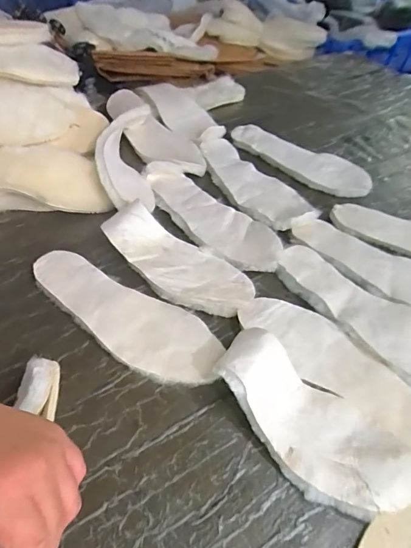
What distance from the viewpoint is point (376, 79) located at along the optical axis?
0.992 metres

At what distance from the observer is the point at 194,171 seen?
67.6 cm

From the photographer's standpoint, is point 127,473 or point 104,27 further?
point 104,27

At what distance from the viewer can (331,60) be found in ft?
3.490

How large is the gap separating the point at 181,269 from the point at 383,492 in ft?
1.097

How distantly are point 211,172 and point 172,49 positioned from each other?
484 millimetres

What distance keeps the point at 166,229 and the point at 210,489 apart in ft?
1.103

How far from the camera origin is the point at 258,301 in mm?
507

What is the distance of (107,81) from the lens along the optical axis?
0.872 metres

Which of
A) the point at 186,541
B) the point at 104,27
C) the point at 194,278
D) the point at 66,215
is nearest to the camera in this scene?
the point at 186,541

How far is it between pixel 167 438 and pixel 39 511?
0.175 meters

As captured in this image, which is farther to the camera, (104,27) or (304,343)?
(104,27)

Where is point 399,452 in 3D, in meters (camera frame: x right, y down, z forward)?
(0.184, 0.170, 0.378)

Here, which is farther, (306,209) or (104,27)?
(104,27)

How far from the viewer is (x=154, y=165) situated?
2.163ft

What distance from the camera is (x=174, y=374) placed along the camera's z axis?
43.8 centimetres

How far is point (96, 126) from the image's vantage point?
647 millimetres

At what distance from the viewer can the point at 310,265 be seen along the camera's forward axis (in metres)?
0.555

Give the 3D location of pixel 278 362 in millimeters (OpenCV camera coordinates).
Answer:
(77, 93, 421)

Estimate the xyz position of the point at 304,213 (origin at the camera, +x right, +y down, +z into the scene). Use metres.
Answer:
(0.149, -0.091, 0.601)

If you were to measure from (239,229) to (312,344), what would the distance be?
0.204 meters

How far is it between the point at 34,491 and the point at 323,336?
0.348 meters

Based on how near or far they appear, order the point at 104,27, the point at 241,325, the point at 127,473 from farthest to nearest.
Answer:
the point at 104,27, the point at 241,325, the point at 127,473
